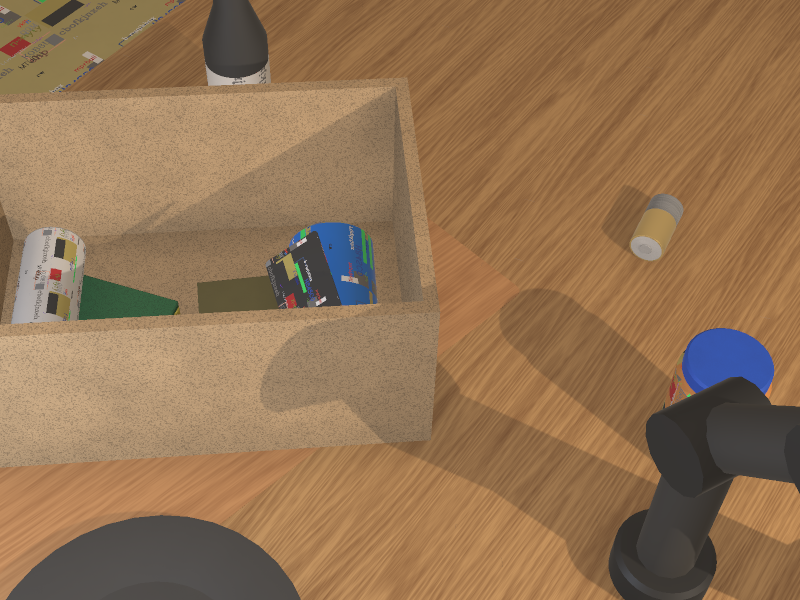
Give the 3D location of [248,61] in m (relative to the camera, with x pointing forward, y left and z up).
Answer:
(1.096, 0.139, 0.219)

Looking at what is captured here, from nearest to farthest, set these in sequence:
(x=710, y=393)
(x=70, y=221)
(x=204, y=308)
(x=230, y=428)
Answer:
(x=710, y=393) < (x=230, y=428) < (x=204, y=308) < (x=70, y=221)

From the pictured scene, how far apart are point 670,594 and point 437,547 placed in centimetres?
18.0

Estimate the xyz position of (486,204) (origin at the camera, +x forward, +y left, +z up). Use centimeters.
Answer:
(116.9, -8.5, 9.4)

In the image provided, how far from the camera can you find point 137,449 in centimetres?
96.6

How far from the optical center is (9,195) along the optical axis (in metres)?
1.078

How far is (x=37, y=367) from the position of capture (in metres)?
0.872

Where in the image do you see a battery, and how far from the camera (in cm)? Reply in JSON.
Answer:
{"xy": [656, 227], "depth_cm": 110.9}

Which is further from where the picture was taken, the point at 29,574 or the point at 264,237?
the point at 264,237

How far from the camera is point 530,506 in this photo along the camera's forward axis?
37.67 inches

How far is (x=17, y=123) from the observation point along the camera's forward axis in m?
1.014

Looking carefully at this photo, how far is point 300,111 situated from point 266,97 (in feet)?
0.108

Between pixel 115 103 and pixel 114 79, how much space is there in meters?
0.286

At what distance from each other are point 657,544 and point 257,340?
1.061 ft

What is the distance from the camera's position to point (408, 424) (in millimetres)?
973

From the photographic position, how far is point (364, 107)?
3.394 feet

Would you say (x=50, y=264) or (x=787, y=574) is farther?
(x=50, y=264)

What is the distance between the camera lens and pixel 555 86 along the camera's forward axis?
1.283m
